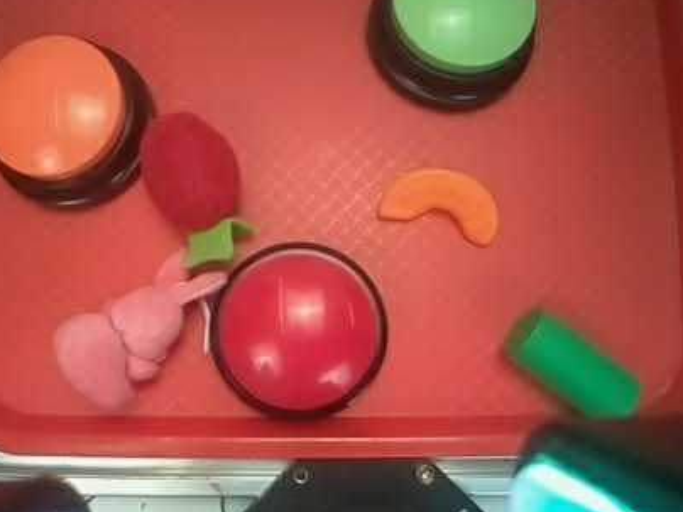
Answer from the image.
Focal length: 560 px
The distance from the camera to the red tray at column 310, row 49 is 30.1 cm.
The photo places pixel column 39, row 56 at a depth of 25.9 cm.
The camera is separated from pixel column 306, row 262 by 25.1 cm.
Comparing pixel column 624, row 179 and the red button at column 300, row 321, the smaller distance from the camera belongs to the red button at column 300, row 321.
The distance from the red tray at column 310, row 49 to pixel column 269, row 203 is 8.5 cm.
The straight-line distance between the red button at column 300, row 321 and pixel column 306, row 262 is 2.7 cm.
